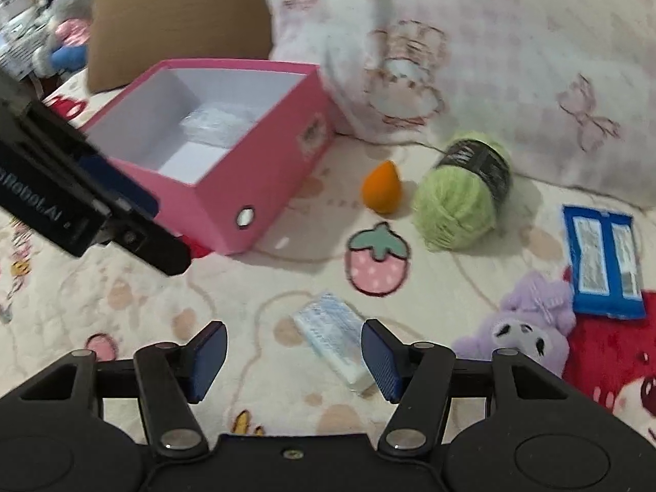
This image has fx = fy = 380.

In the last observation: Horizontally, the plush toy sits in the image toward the right.
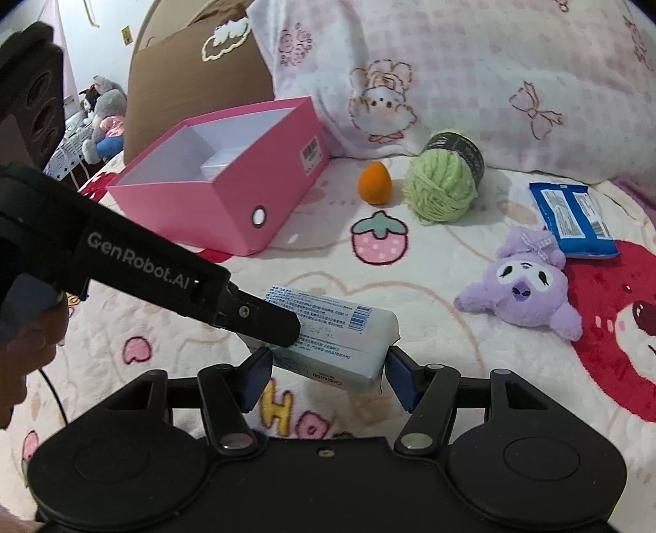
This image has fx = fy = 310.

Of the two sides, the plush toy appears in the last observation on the right.
